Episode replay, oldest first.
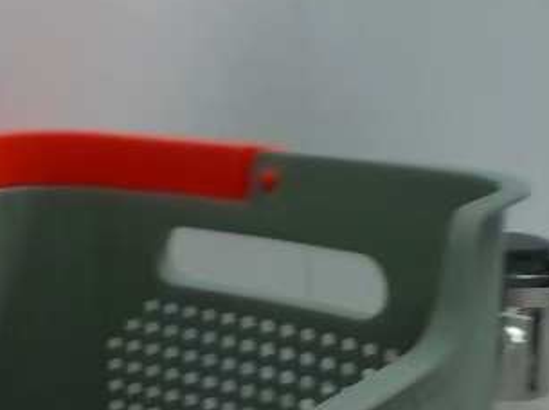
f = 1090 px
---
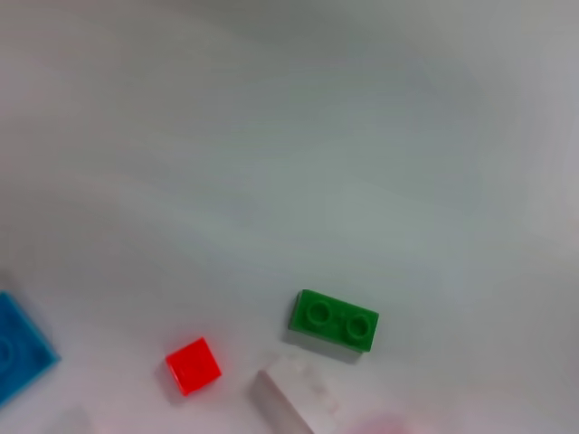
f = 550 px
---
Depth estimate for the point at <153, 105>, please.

about 9.1 inches

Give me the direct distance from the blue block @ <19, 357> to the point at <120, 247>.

about 2.0 inches

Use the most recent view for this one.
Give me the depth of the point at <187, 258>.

about 8.5 inches

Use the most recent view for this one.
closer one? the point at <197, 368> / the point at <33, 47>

the point at <197, 368>

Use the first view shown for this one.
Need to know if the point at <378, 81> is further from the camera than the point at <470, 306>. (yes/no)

yes

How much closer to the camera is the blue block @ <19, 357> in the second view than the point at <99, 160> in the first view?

11.2 inches

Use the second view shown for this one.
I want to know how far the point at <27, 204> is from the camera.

about 8.4 inches

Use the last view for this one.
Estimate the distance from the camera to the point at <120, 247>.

about 8.4 inches

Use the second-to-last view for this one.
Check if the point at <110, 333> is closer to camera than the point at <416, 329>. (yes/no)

no

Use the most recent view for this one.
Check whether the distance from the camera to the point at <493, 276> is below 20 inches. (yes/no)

yes

